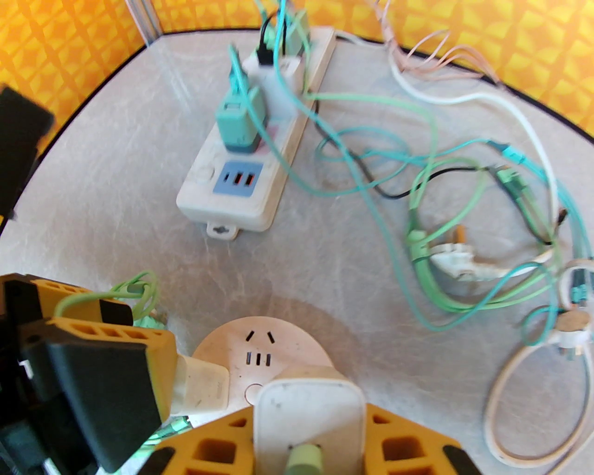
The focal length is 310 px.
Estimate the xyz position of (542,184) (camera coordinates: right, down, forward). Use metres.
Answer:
(0.250, -0.070, 0.232)

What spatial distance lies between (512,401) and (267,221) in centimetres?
23.9

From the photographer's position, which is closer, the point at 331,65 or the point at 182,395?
the point at 182,395

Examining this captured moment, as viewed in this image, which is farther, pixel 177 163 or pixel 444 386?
pixel 177 163

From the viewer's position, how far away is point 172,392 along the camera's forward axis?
12.4 cm

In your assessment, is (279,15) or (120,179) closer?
(279,15)

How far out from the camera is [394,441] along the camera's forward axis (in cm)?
6.6

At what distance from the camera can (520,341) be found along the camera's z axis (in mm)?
184

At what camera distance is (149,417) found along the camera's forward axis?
9.5cm

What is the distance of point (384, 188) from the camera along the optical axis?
25.1 cm

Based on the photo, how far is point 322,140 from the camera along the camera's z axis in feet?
0.91

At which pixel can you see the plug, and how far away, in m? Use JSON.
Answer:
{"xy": [309, 407], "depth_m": 0.063}

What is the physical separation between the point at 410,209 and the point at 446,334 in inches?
3.85

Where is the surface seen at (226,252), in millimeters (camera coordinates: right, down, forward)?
(-57, 0, 246)

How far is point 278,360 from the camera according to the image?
18.0cm

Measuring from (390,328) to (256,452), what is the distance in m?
0.16

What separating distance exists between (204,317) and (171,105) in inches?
11.09

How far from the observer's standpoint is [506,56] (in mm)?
265
